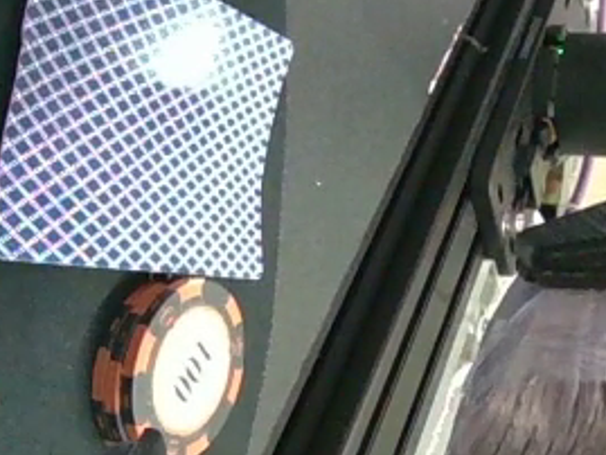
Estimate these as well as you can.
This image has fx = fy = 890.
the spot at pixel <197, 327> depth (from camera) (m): 0.195
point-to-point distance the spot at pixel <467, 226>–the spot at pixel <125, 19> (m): 0.230
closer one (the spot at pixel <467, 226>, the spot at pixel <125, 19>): spot at pixel <125, 19>
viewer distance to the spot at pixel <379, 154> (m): 0.296
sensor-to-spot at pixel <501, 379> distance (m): 0.088
